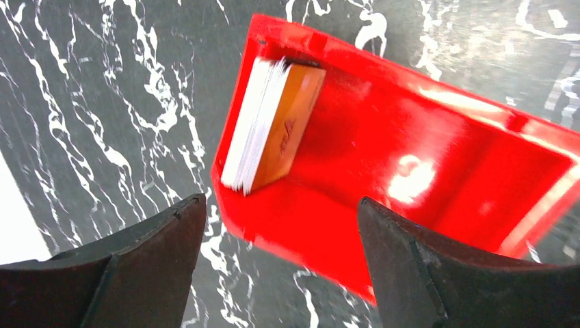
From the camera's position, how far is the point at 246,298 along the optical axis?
0.995ft

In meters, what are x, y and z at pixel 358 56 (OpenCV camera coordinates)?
(0.033, -0.049, 0.132)

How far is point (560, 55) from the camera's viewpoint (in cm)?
16.7

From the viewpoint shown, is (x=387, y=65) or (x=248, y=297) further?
(x=248, y=297)

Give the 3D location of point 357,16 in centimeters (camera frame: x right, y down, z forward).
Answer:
(4.8, -9.9, 19.3)

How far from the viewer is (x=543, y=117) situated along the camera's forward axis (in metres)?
0.179

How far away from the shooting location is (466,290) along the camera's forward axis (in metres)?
0.061

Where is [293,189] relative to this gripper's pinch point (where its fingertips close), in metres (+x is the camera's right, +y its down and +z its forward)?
(0.009, 0.000, 0.082)

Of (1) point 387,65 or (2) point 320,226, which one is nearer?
(1) point 387,65

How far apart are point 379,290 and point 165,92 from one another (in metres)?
0.229

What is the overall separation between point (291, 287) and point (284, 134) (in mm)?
159

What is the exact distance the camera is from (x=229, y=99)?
0.784ft

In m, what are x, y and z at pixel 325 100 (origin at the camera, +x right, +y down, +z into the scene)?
(0.030, -0.049, 0.215)

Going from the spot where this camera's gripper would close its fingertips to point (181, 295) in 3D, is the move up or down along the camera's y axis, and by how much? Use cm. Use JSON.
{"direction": "down", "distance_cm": 3.4}

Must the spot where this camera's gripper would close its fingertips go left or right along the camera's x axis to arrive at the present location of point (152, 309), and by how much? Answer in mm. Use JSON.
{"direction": "left", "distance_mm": 39}

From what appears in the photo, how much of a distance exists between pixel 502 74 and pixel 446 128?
0.142 feet

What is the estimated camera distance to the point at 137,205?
0.309 m

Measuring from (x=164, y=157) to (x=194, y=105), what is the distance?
6.3 centimetres

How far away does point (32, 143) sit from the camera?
33.1 cm

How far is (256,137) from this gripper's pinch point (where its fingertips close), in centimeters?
4.9

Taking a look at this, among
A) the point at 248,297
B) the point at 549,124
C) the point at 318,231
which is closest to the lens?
the point at 549,124

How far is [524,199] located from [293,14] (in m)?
0.174

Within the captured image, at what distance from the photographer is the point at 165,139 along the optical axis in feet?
0.891

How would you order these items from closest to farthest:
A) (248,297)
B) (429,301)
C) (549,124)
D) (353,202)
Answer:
(429,301) → (549,124) → (353,202) → (248,297)

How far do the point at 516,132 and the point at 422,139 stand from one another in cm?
8.6

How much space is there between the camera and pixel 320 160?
231 mm
